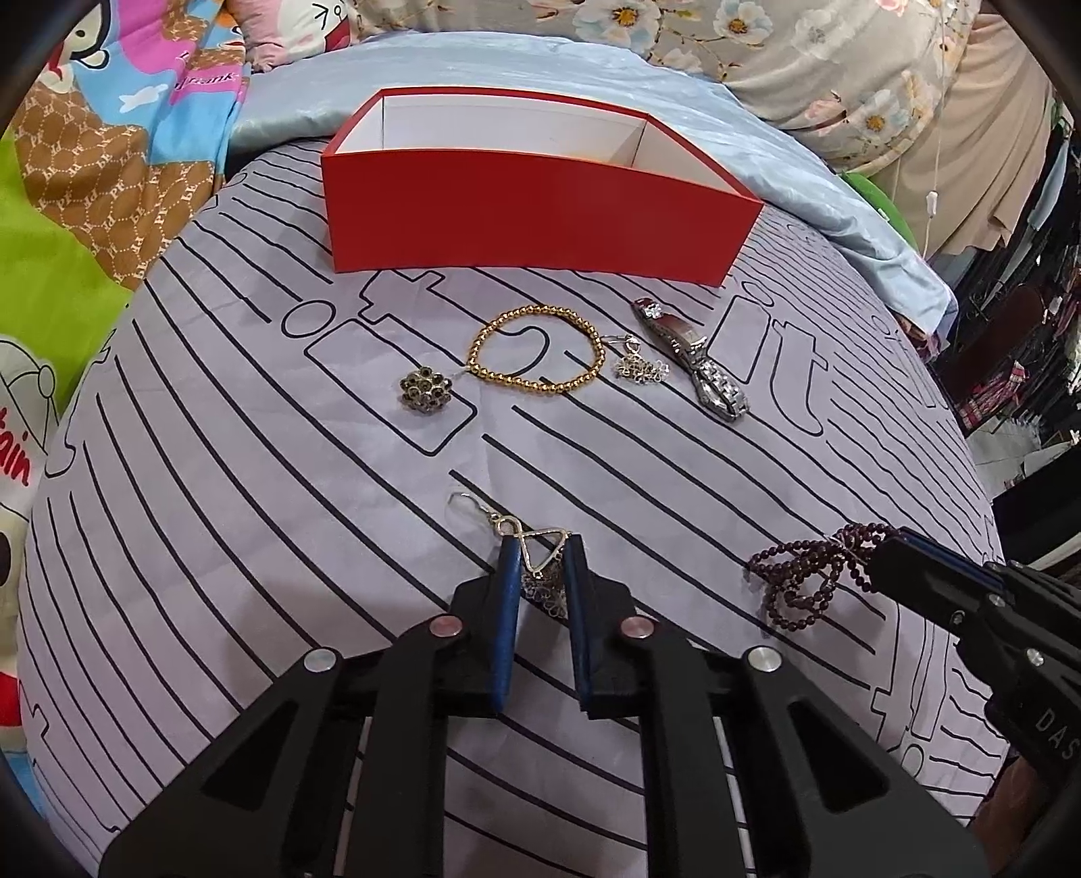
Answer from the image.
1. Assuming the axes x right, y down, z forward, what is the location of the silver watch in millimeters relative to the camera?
71, -36, 183
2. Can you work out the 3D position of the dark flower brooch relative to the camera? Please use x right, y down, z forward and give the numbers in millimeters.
-41, -17, 143
